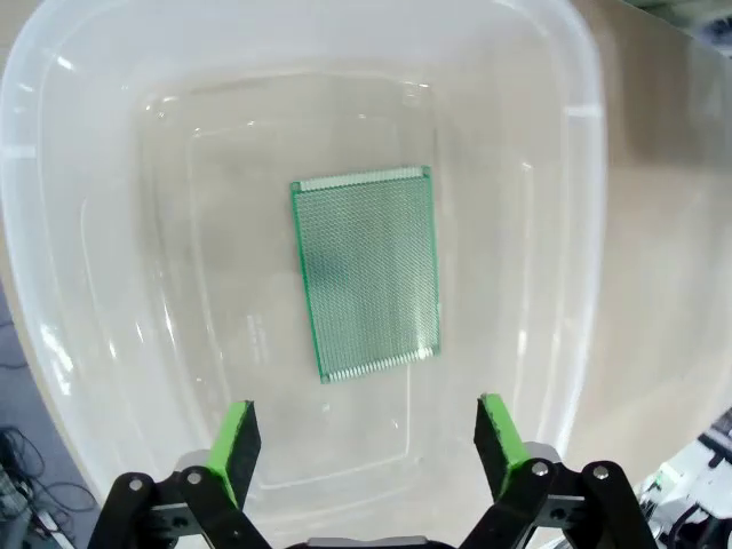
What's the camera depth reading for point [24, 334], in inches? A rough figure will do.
7 inches
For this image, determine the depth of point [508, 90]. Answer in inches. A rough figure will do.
9 inches
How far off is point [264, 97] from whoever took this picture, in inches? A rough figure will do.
8 inches
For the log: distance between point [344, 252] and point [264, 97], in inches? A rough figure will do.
4 inches
